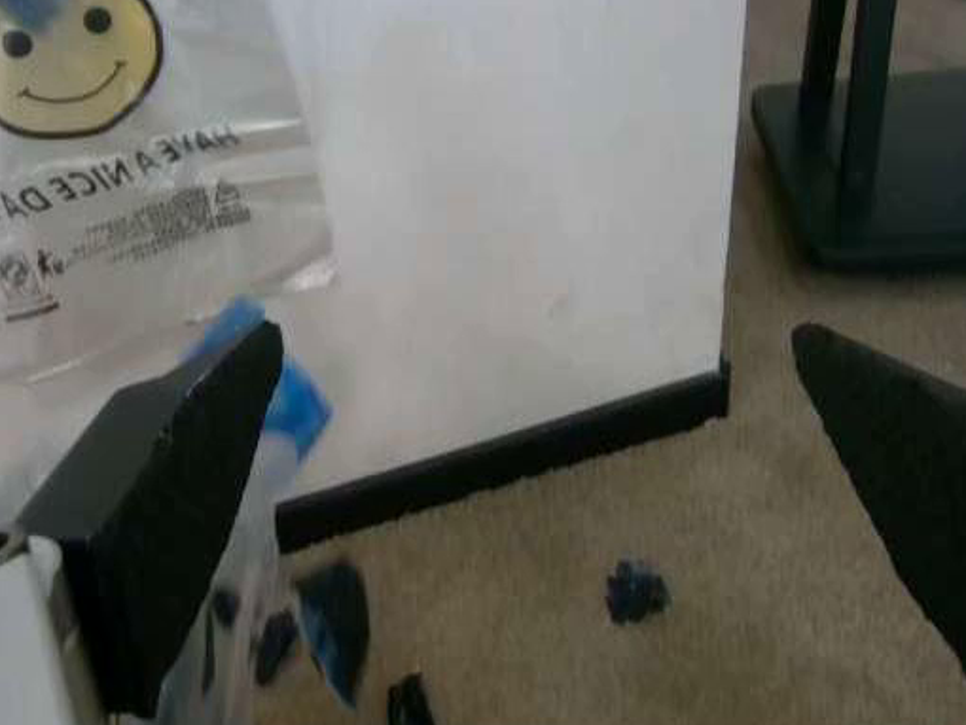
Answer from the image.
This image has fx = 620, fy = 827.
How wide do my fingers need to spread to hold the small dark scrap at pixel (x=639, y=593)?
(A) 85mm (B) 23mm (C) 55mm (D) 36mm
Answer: C
